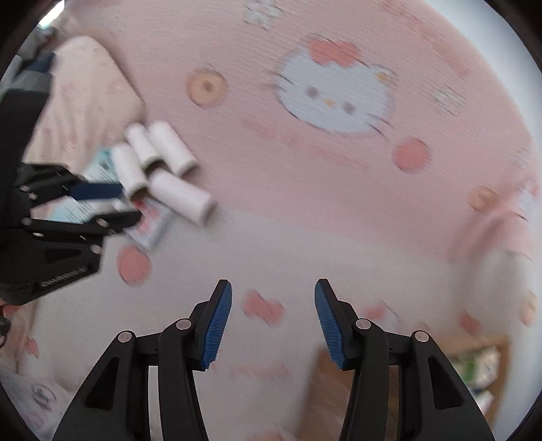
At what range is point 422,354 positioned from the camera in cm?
5.1

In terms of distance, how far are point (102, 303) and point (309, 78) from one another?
16.68 inches

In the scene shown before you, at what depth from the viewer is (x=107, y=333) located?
0.205 m

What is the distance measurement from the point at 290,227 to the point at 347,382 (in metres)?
0.279

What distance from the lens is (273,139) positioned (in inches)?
10.31

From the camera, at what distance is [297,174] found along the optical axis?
28.5cm

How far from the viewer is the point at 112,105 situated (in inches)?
9.50

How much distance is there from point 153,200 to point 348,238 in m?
0.320

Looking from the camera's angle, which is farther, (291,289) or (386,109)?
(291,289)

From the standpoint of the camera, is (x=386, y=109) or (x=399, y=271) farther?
(x=399, y=271)

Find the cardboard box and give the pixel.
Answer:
(474, 359)

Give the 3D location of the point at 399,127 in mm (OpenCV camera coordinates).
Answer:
(171, -134, 216)

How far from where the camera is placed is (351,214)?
30.5 centimetres

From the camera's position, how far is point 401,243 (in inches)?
12.26

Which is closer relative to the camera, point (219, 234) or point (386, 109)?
point (386, 109)

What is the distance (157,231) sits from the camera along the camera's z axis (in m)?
0.280

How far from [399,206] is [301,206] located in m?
0.158

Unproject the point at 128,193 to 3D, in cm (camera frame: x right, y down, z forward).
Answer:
(-21.5, -5.2, 25.7)
